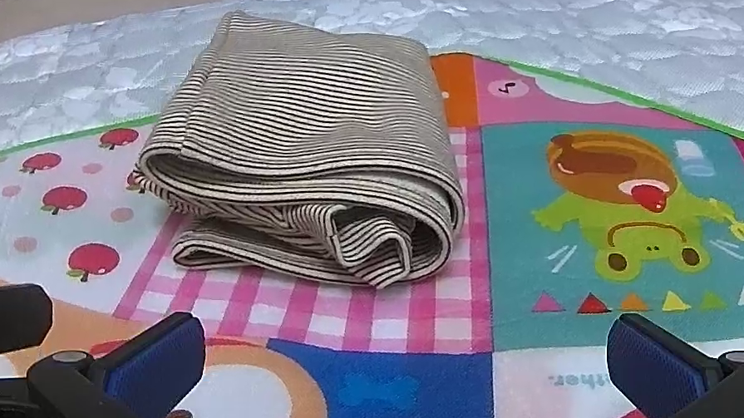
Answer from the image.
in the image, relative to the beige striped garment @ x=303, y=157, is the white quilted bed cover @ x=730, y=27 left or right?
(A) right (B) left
(A) right
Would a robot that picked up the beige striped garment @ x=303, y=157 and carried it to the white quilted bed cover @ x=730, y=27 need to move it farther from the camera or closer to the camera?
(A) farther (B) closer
(A) farther
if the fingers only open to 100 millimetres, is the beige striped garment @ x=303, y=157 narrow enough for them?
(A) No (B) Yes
(A) No
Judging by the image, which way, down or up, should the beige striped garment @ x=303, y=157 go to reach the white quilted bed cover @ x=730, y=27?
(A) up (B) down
(A) up
